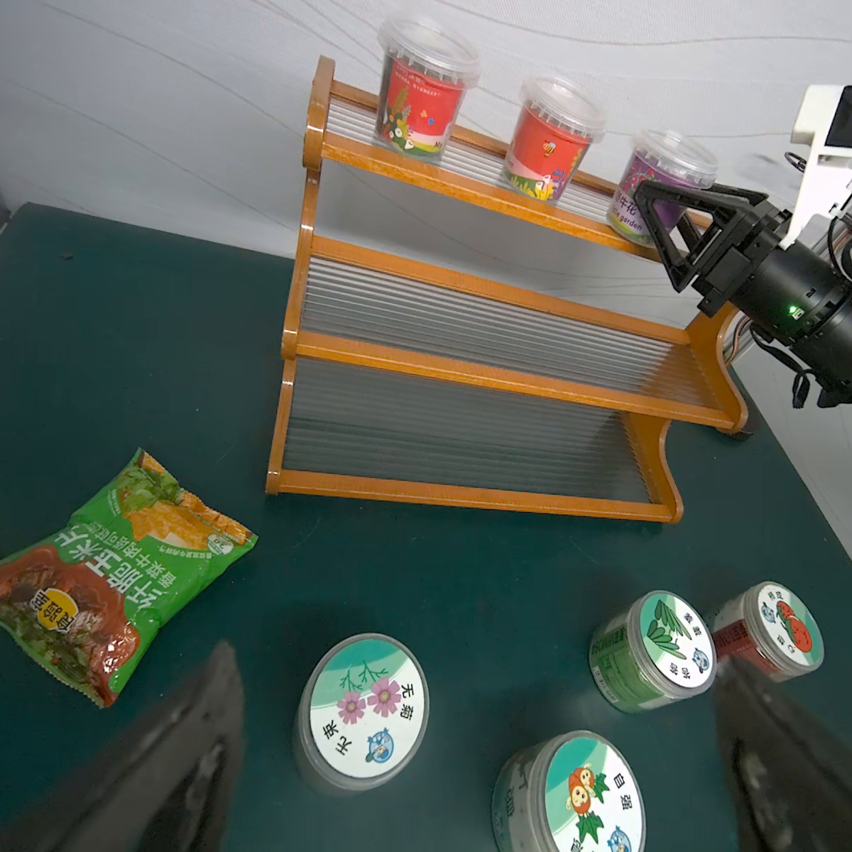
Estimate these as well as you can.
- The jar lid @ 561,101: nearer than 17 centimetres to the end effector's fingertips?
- no
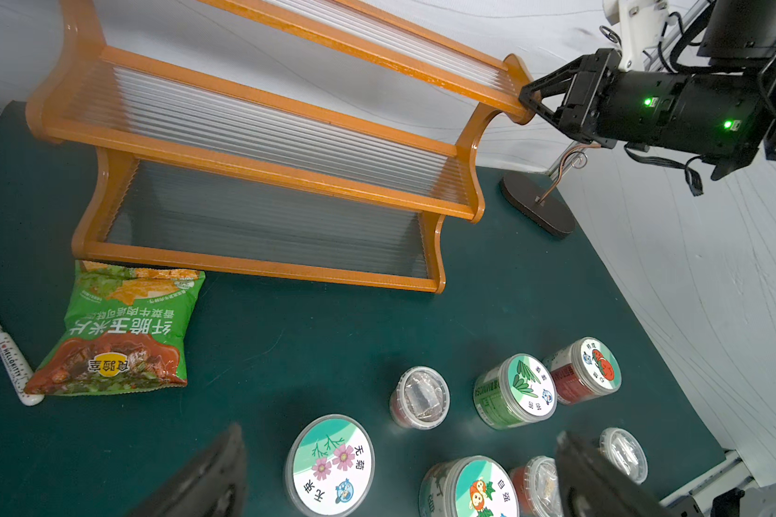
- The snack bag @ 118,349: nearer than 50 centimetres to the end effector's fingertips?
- yes
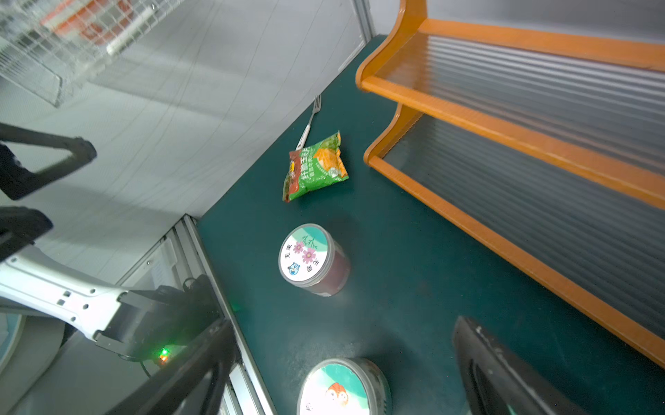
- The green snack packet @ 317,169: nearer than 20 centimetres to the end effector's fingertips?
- no
